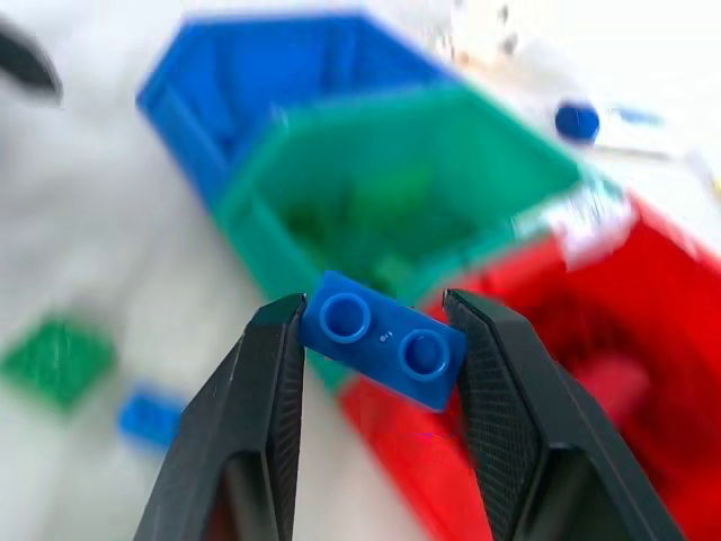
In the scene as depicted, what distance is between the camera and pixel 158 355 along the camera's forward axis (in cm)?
21.6

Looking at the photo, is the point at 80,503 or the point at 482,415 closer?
the point at 482,415

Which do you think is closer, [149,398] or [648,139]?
[149,398]

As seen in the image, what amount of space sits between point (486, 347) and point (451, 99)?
230mm

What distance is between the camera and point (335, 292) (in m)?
0.090

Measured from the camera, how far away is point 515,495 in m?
0.061

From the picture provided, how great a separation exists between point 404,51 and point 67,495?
0.314 meters

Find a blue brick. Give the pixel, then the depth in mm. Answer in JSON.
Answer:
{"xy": [383, 353], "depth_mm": 87}

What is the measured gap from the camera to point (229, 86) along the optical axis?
303 mm

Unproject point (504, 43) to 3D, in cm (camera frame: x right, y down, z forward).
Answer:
(16.2, -24.6, 48.0)

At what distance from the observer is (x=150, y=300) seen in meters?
0.238

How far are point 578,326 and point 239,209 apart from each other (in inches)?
7.09

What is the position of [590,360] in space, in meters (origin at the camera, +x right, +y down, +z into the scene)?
(0.112, 0.043, 0.209)

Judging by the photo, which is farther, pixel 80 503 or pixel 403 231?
pixel 403 231

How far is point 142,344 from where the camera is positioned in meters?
0.219

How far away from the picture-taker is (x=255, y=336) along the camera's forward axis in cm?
7.8

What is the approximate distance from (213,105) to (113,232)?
0.108 meters

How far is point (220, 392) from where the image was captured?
0.065 m
